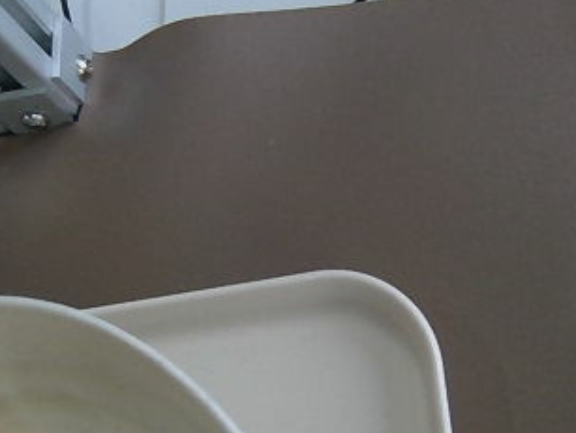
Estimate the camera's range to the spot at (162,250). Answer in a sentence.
Along the camera's viewing axis, the spot at (162,250) is 30.3 cm out.
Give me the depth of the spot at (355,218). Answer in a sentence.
From the viewpoint of this photo, the spot at (355,218) is 28.8 cm away.
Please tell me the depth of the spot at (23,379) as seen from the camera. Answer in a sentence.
Along the camera's viewing axis, the spot at (23,379) is 19.3 cm out.
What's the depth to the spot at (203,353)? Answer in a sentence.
Looking through the camera, the spot at (203,353) is about 28.2 cm away.
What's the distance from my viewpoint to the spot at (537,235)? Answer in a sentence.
In this image, the depth of the spot at (537,235) is roughly 26.9 cm.
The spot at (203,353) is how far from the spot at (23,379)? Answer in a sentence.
Measured point to point, the spot at (23,379) and the spot at (203,353) are 9.6 cm apart.
